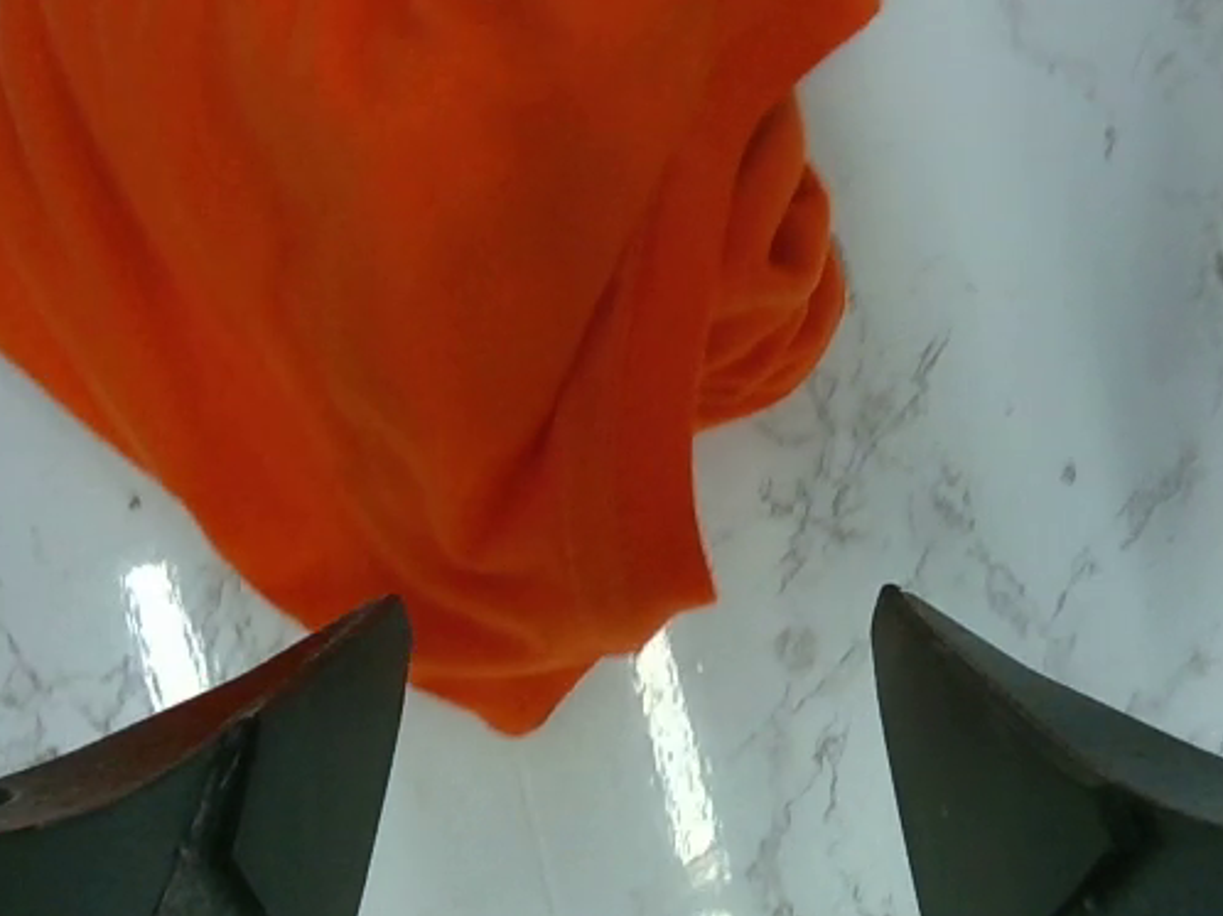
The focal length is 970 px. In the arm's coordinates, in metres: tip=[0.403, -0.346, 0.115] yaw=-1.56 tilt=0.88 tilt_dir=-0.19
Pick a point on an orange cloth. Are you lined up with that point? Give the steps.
Orange cloth: pixel (396, 219)
Spot straight below the gripper: (591, 592)
Gap right in the image: about -0.035 m
Gap up in the image: about 0.065 m
Image right, in the arm's axes = (cos(yaw), sin(yaw)) = (cos(-1.56), sin(-1.56)) = (0.011, -1.000)
Image up, in the arm's axes = (-sin(yaw), cos(yaw)) = (1.000, 0.011)
Move = gap right * image right + gap up * image up = -0.035 * (0.011, -1.000) + 0.065 * (1.000, 0.011) = (0.065, 0.036) m
Goal = tip + move = (0.403, -0.346) + (0.065, 0.036) = (0.468, -0.310) m
Length of the move = sqrt(0.065^2 + 0.036^2) = 0.074 m
Lined up (within 0.02 m)? 0.074 >= 0.02, so no
